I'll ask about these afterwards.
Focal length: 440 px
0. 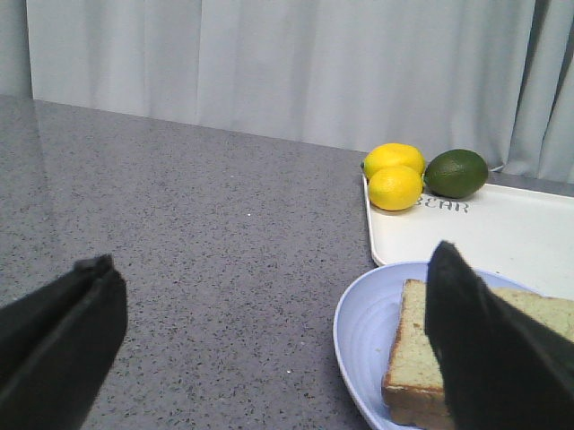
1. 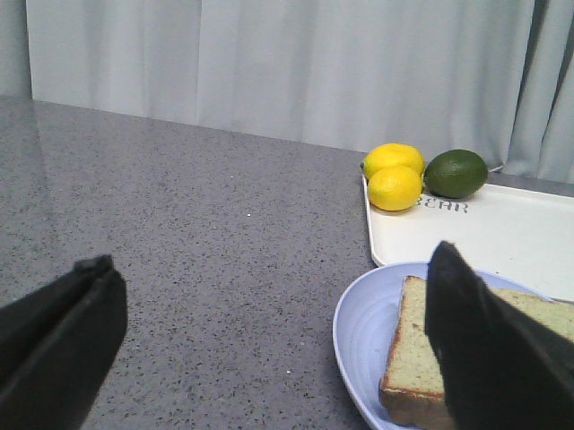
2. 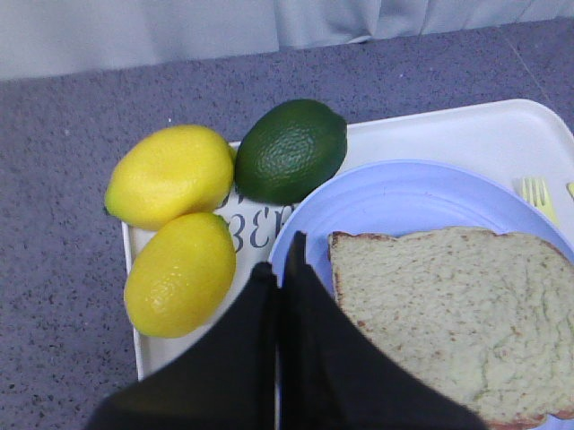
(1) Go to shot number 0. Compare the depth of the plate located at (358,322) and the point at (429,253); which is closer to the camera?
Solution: The plate located at (358,322), by the look of it.
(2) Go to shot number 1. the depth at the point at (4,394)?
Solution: The depth is 62 mm.
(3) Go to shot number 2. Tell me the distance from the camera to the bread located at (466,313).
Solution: I'd say 246 mm.
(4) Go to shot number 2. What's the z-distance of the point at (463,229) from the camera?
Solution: Estimated at 282 mm.
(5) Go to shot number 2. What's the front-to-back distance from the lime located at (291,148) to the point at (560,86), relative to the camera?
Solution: The point at (560,86) is farther by 143 mm.
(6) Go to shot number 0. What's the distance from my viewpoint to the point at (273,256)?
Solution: Somewhere near 440 mm.
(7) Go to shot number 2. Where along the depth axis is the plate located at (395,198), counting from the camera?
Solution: Roughly 333 mm from the viewpoint.
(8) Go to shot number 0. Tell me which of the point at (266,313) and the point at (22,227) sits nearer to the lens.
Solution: Looks like the point at (266,313).
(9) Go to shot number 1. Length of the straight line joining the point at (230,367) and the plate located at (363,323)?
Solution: About 111 mm, straight-line.
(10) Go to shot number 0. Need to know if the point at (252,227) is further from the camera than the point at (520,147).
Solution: no
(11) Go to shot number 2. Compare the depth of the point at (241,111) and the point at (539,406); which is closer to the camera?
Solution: Pretty sure it's the point at (539,406).
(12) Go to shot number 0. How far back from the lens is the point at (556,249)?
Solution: It's about 523 mm away.
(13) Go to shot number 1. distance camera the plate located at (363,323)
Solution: Somewhere near 354 mm.
